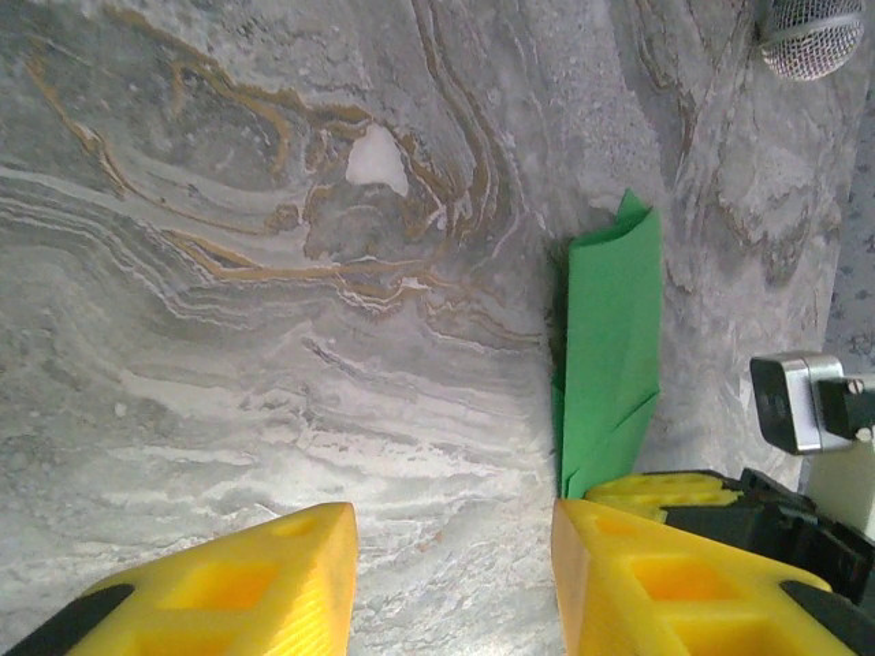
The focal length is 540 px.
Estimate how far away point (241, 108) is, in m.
0.123
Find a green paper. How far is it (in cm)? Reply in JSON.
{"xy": [606, 399], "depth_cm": 24.7}
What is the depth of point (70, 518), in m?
0.111
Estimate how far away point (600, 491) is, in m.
0.253
